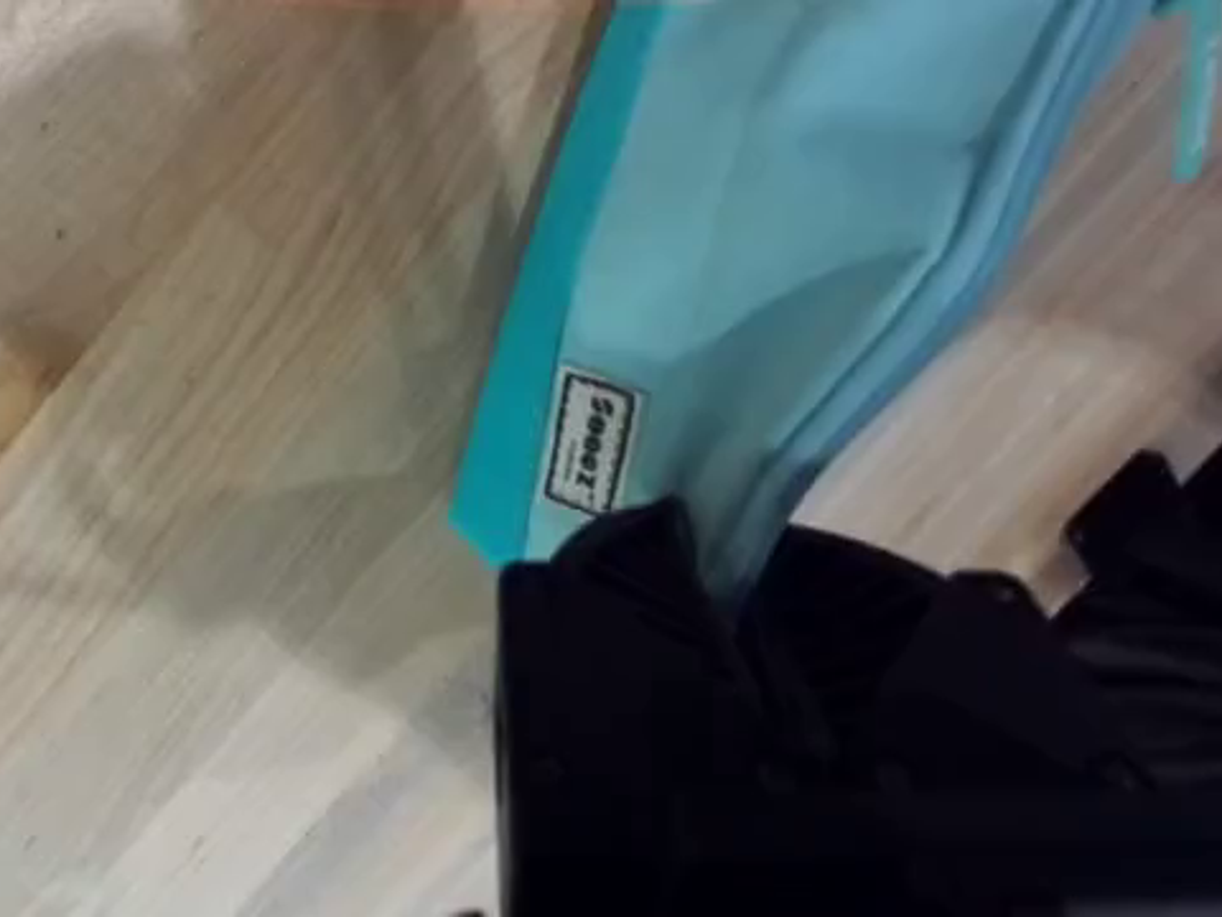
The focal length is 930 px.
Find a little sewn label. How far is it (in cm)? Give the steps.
Pixel: (594, 447)
Edge pixels: (570, 509), (602, 380)
Size in pixels = sqrt((602 - 570)^2 + (509 - 380)^2) = 133 px
True size ≈ 3.0 cm
Distance = focal length * true size / size in pixels = 930 * 3.0 / 133 = 21.0 cm
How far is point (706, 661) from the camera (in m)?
0.140
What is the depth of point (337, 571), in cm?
25.1
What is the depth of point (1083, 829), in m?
0.099
